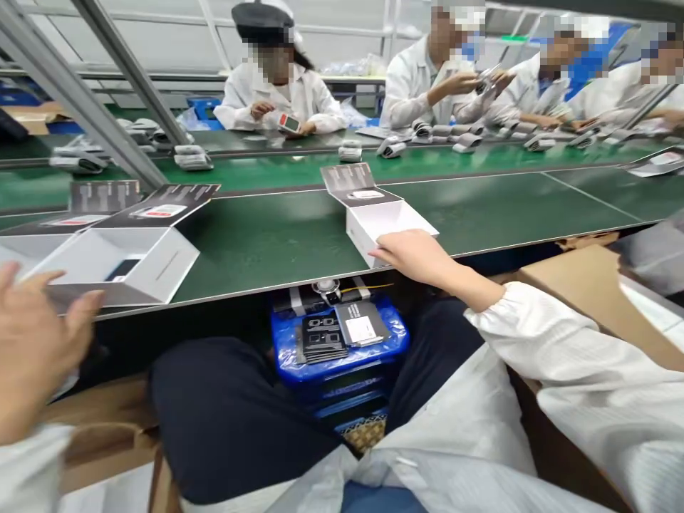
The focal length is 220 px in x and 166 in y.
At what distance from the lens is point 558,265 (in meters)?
0.354

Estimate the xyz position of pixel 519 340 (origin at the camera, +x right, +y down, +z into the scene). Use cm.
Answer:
(19.3, 12.1, 22.8)

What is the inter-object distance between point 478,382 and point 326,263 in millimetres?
349

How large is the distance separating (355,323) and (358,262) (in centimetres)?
17.6

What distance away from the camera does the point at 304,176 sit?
104.7 centimetres

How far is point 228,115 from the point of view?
926mm

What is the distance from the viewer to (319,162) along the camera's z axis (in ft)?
4.077

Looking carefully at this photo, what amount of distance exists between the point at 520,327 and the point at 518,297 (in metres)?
0.045

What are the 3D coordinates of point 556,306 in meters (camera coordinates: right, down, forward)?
(0.237, 0.073, 0.226)

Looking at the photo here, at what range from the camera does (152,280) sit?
1.076 ft

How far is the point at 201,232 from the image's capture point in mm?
480

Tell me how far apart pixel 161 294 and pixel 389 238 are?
349mm

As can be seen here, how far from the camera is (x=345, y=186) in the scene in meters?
0.504

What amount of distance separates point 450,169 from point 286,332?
1259 millimetres

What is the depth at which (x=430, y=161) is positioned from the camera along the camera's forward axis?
120.6cm

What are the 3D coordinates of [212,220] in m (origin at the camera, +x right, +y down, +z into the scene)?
(-0.282, -0.107, 0.513)

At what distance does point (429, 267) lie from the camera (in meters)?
0.288
